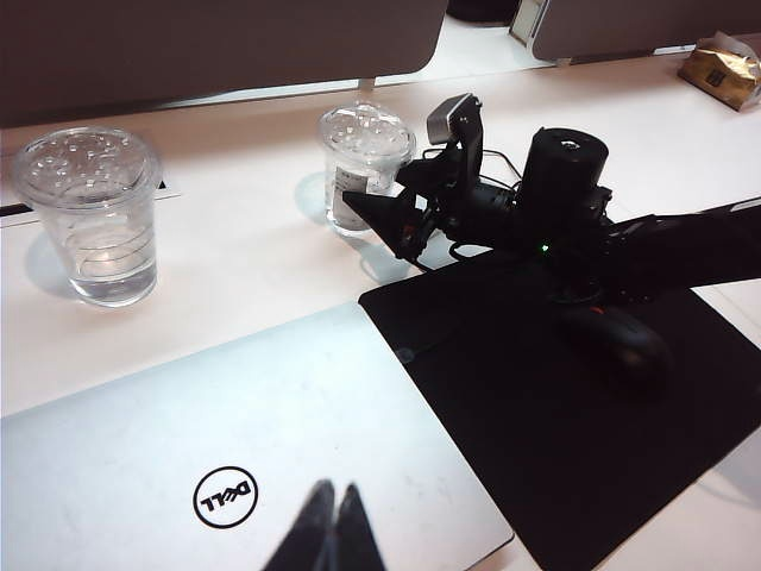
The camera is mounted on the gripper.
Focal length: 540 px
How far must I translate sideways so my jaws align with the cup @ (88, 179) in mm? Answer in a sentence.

I'd say 205 mm left.

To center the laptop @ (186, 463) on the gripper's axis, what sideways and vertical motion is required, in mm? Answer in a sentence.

It's 129 mm left and 200 mm down.

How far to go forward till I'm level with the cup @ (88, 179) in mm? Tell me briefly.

Approx. 302 mm.

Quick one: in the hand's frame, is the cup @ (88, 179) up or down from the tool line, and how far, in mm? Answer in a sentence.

The gripper should go 39 mm down.

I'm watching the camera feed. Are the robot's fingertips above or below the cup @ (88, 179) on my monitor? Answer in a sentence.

The robot's fingertips appear below the cup @ (88, 179) in the photo.

